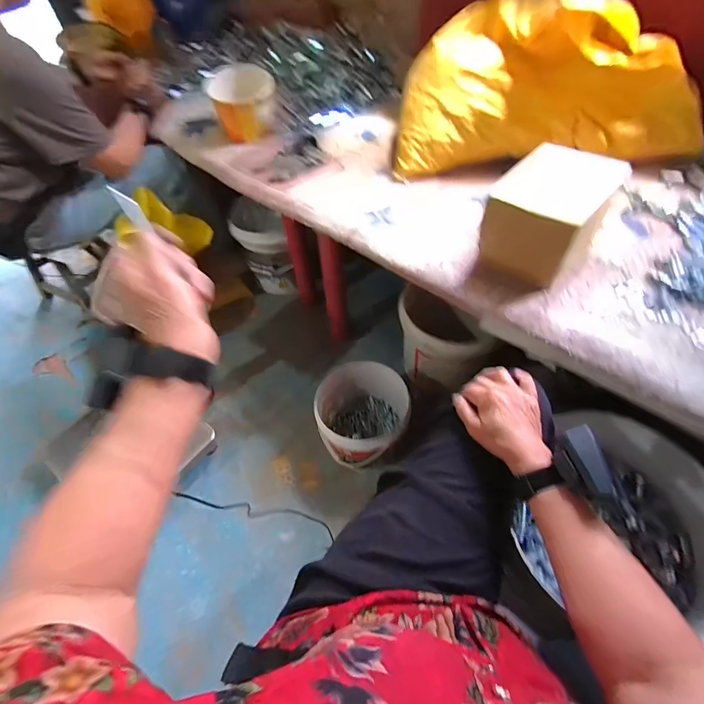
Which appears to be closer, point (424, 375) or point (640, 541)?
point (640, 541)

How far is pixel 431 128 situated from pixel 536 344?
48.0 cm

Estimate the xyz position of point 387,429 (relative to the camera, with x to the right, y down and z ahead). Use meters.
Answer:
(0.089, 0.197, 0.953)

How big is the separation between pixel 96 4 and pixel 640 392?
185.7cm

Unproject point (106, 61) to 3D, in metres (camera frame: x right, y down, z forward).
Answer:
(-0.691, -0.817, 1.059)

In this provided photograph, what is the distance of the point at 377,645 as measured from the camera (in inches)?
10.38

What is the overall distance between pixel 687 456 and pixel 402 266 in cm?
50.2

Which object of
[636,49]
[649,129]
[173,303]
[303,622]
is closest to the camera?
[173,303]

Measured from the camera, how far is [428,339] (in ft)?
2.93

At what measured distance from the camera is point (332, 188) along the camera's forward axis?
0.79 metres

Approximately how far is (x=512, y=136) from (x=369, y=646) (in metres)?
0.89

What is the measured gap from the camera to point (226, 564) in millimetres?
836

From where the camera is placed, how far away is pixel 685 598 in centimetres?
52.1

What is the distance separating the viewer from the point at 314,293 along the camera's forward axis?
1277 mm

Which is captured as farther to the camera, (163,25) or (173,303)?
(163,25)

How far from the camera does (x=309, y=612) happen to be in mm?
380

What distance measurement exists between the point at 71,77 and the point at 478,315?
1.27 metres

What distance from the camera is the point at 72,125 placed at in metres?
0.86

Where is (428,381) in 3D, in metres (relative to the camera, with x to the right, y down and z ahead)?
(0.203, 0.077, 0.995)

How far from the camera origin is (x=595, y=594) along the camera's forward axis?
1.064ft

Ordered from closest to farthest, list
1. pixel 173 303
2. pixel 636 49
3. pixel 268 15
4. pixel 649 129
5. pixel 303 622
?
pixel 173 303 < pixel 303 622 < pixel 636 49 < pixel 649 129 < pixel 268 15

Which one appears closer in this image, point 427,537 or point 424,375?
point 427,537

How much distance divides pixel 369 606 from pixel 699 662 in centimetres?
25.0
